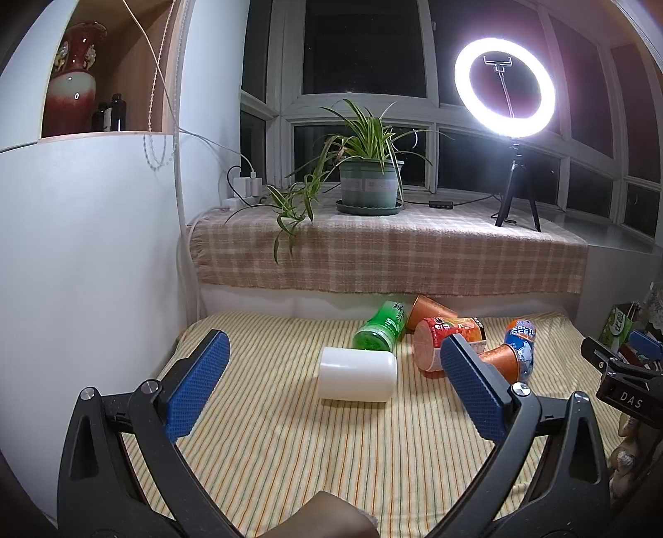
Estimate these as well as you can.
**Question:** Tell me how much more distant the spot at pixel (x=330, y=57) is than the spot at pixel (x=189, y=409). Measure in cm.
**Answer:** Estimated 86.6 cm.

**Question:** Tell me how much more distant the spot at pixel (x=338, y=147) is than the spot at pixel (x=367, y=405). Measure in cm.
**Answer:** Estimated 21.1 cm.

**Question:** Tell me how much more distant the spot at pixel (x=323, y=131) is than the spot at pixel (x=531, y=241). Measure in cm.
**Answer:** Estimated 68.7 cm.

